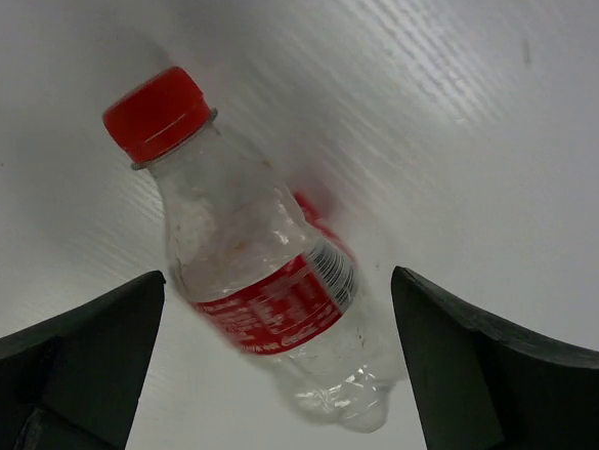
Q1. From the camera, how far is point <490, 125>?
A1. ~16.9 cm.

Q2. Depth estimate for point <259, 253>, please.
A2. ~12.8 cm.

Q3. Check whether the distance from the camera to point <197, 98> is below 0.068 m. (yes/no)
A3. No.

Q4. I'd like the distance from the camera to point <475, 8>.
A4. ~14.7 cm.

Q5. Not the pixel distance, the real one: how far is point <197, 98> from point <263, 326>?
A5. ~7.7 cm.

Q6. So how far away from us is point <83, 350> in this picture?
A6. ~9.0 cm.

